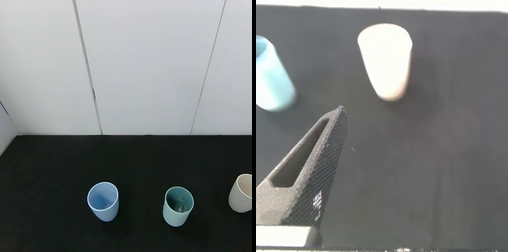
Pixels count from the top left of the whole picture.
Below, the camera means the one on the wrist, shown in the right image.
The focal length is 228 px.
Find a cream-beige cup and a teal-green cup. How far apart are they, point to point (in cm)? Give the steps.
Cream-beige cup: at (385, 60), depth ~ 33.9 cm
Teal-green cup: at (256, 71), depth ~ 32.9 cm
Difference in the image plane ~ 18.9 cm
Depth difference = 33.9 - 32.9 = 1.0 cm
Straight-line distance = sqrt(difference in the image plane**2 + depth difference**2) = sqrt(18.9**2 + 1.0**2) = 18.9 cm
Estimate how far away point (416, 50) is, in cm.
50.1
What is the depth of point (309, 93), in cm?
42.4
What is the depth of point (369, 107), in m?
0.405
